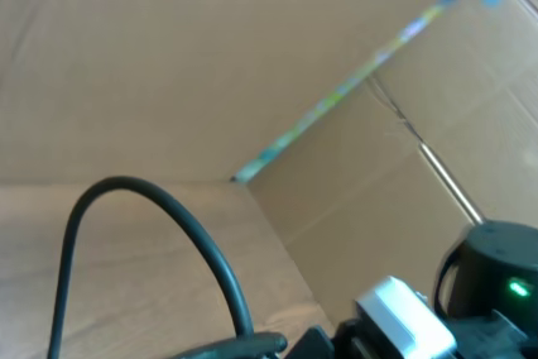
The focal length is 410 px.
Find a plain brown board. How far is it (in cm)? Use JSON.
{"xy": [359, 142], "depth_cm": 100.8}
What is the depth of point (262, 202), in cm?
117.3
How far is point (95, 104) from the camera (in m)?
0.605
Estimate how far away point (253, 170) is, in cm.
116.9
